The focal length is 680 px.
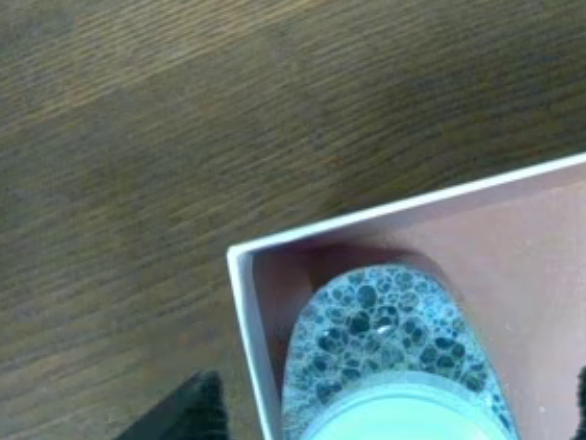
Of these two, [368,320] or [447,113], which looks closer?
[368,320]

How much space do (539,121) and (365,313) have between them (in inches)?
5.03

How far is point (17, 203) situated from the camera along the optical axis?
0.276m

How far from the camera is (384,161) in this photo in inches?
9.57

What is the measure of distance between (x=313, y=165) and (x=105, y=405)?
11.4cm

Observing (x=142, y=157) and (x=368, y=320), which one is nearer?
(x=368, y=320)

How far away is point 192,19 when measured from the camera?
10.37 inches

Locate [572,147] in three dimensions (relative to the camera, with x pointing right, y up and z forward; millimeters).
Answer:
(99, 25, 227)

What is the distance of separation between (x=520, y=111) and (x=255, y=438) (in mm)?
149

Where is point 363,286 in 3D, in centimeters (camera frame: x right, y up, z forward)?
(1.5, -1.4, 14.2)

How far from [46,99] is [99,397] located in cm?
11.3

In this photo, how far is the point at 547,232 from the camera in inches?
8.95

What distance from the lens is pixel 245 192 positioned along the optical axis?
25.5 cm

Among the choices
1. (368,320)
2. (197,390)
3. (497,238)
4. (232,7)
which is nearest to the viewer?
(197,390)

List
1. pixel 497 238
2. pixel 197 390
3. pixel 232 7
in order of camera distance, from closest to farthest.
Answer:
pixel 197 390 < pixel 497 238 < pixel 232 7

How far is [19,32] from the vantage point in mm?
280

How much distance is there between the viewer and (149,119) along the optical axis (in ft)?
0.870

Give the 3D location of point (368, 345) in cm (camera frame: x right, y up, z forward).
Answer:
(1.5, -2.5, 13.8)

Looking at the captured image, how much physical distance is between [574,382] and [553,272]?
0.038m

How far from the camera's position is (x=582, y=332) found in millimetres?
224

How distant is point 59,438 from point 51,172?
0.319ft

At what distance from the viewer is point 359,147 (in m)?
0.246

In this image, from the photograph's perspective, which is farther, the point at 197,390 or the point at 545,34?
the point at 545,34
